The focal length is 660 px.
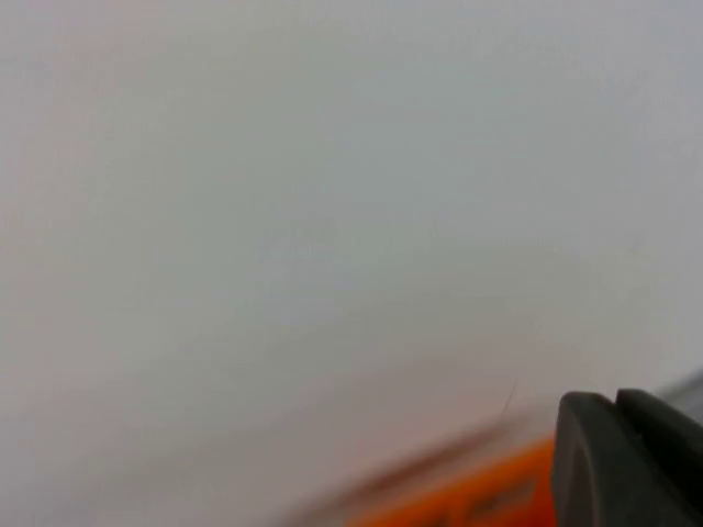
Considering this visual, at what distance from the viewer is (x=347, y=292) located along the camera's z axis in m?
0.37

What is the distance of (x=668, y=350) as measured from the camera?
1.840ft

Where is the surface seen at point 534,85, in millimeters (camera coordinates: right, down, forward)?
(99, -101, 358)

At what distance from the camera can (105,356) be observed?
1.049 ft

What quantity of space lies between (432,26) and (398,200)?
3.44 inches

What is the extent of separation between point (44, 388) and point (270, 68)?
0.594ft

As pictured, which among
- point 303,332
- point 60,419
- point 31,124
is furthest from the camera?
point 303,332

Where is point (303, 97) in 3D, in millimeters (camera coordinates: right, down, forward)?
(-20, -79, 298)

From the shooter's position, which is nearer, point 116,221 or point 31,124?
point 31,124

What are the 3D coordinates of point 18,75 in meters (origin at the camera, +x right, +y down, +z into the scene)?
(-0.119, -0.071, 0.241)

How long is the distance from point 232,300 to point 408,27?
15.6cm

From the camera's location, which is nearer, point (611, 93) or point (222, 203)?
point (222, 203)

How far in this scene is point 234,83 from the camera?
281mm

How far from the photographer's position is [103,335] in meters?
0.31

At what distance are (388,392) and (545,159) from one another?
0.17 metres

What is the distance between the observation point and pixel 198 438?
0.37 m

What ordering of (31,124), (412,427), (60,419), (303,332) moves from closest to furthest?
(31,124) → (60,419) → (303,332) → (412,427)

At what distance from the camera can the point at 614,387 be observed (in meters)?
0.54

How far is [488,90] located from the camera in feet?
1.14

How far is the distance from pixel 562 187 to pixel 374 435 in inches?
7.91

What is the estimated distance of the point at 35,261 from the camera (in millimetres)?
280

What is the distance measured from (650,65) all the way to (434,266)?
0.17m
